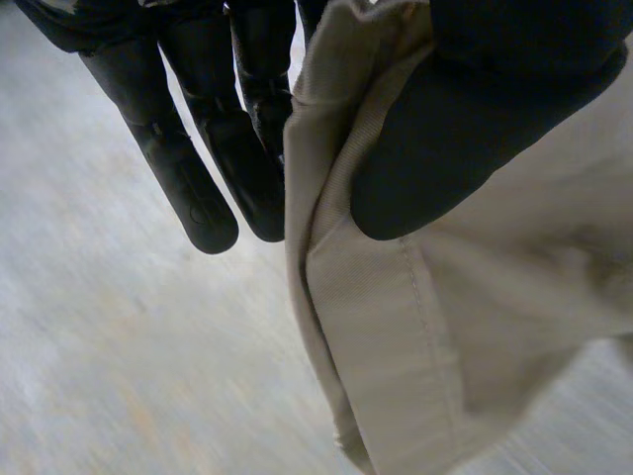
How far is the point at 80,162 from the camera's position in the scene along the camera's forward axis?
0.749 metres

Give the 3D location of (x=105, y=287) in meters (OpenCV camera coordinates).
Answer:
(-0.337, 0.074, 0.613)

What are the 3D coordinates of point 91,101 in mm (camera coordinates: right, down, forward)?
(-493, -304, 839)

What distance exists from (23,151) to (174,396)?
0.608 m

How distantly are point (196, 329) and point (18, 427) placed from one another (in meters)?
0.260

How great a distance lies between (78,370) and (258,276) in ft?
0.945

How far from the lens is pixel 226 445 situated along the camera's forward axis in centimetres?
49.5

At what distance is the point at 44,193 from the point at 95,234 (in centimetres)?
15.6

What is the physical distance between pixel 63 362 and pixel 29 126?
0.543 meters

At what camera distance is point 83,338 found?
0.575 metres

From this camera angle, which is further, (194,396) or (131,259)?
(131,259)

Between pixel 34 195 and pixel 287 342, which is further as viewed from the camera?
pixel 34 195

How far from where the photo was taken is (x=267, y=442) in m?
0.494

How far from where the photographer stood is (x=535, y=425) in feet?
1.596

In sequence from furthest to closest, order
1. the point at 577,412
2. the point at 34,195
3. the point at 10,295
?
1. the point at 34,195
2. the point at 10,295
3. the point at 577,412

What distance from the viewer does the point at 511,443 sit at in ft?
1.568

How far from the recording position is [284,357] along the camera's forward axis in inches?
21.49

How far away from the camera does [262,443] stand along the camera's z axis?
1.621 feet

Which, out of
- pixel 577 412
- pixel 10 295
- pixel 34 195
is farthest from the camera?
pixel 34 195

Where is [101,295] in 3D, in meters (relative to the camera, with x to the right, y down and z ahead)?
(-0.340, 0.086, 0.607)

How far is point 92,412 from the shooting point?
1.718 ft

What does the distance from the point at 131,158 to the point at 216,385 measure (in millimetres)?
473

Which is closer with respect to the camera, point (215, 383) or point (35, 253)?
point (215, 383)
